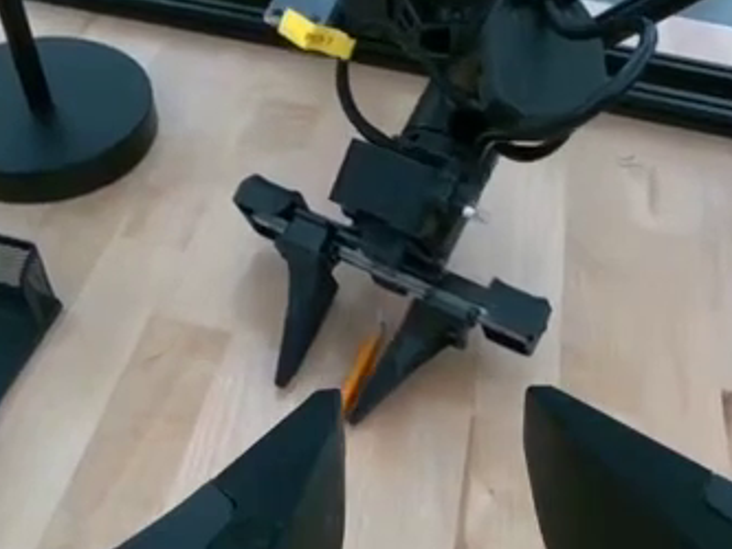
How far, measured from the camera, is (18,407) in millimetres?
364

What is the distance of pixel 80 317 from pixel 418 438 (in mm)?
202

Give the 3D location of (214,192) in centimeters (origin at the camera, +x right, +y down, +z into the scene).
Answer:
(-10.1, -5.5, 47.6)

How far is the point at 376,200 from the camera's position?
344 millimetres

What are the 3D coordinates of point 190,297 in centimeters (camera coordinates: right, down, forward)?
(-10.4, 1.4, 41.9)

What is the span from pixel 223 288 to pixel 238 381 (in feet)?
0.21

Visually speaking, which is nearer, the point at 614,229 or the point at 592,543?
the point at 592,543

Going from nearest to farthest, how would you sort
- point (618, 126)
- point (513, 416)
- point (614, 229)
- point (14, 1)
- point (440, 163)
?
1. point (440, 163)
2. point (513, 416)
3. point (14, 1)
4. point (614, 229)
5. point (618, 126)

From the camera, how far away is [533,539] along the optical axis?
0.34m

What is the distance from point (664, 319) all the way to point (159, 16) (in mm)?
458

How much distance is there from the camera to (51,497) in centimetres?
33.5

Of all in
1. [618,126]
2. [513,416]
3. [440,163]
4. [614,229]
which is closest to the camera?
[440,163]

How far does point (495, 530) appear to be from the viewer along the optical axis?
1.128 feet

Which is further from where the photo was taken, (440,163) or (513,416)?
(513,416)

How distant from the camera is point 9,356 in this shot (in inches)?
14.91

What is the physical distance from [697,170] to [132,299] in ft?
1.37

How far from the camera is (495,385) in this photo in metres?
0.40

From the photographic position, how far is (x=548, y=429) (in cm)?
9.3

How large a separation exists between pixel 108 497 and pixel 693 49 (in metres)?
0.60

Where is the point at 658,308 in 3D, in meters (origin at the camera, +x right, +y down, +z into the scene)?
(0.183, 0.022, 0.446)

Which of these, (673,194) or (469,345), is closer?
(469,345)

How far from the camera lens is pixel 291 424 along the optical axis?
0.299 feet

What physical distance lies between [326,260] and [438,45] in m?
0.13
